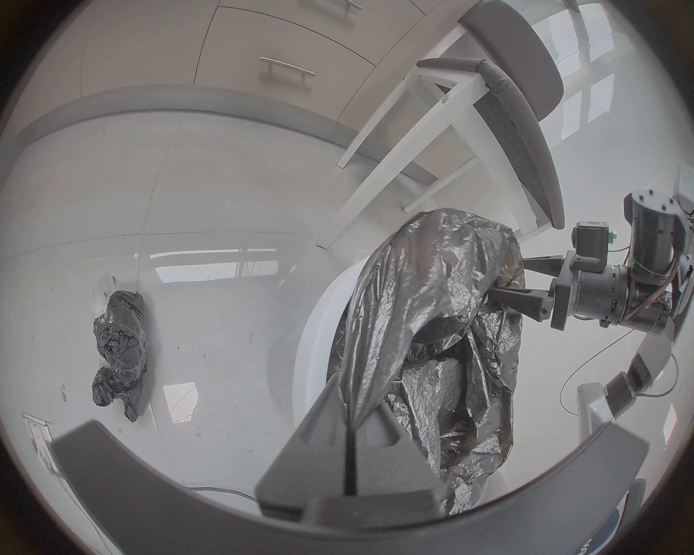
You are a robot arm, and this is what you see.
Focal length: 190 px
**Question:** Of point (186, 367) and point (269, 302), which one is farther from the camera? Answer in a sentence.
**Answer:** That would be point (269, 302).

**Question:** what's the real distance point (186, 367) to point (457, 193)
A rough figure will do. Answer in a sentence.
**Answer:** It's about 1317 mm.

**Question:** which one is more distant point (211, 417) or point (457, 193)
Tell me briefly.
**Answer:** Probably point (457, 193).

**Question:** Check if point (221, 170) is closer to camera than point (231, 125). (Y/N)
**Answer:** Y

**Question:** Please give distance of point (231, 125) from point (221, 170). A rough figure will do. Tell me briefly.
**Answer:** ~219 mm

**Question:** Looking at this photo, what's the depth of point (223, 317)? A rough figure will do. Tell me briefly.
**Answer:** Somewhere near 271 mm.

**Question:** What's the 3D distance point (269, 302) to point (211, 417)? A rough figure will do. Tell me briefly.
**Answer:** About 218 mm apart.

